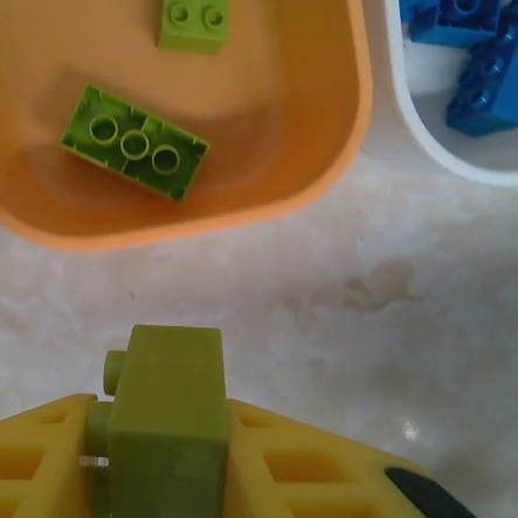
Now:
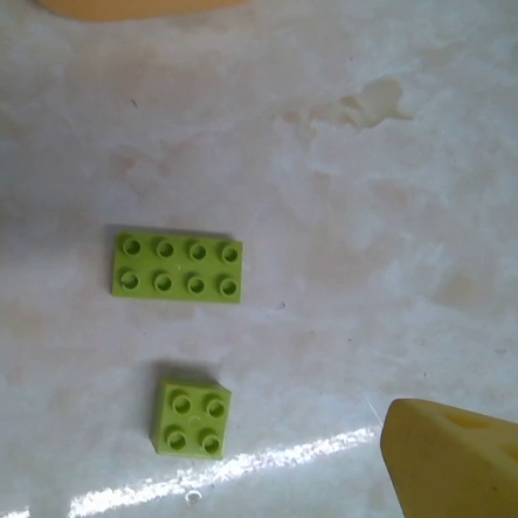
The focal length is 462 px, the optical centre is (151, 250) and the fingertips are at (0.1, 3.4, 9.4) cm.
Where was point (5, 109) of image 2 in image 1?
[7, 304]
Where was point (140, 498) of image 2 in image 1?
out of view
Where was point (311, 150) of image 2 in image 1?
[310, 336]
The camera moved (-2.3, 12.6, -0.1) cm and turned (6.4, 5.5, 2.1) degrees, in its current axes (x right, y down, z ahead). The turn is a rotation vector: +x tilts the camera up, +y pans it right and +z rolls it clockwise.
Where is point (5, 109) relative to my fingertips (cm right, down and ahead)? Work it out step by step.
Match in image 1: (7, 304)
Lens distortion: small
With the camera's turn undone = (7, 304) rotated by (-6.4, -5.5, -2.1) degrees = (-44, 367)
Parallax in y = 367 - 109 = 258 px
Pixels from centre = 367 - 250 = 117 px
Depth = (focal length × move down - pixels from centre × move ahead) / parallax = (462 × 12.6 - 117 × (-0.1)) / 258 = (5821.2 - (-11.7)) / 258 = 5832.9 / 258 = 22.6 cm
Right of the camera = (x - centre x) × depth / focal length = (5 - 151) × 22.6 / 462 = -7.1 cm
Down from the camera = (y - centre y) × depth / focal length = (109 - 250) × 22.6 / 462 = -6.9 cm
Offset = (right, down, depth) - fingertips = (-7.1, -6.9, 22.6) - (0.1, 3.4, 9.4) = (-7.2, -10.3, 13.2) cm
Would closing now pinch that exact spot? no
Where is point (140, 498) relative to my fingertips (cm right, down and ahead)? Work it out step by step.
Match in image 1: out of view, so can't triangulate
Depth ≈ 22.3 cm
Right of the camera = (x - centre x) × depth / focal length = (140 - 151) × 22.3 / 462 = -0.5 cm
Down from the camera = (y - centre y) × depth / focal length = (498 - 250) × 22.3 / 462 = 12.0 cm
Offset = (right, down, depth) - fingertips = (-0.5, 12.0, 22.3) - (0.1, 3.4, 9.4) = (-0.6, 8.6, 12.9) cm
Would closing now pinch that exact spot? no
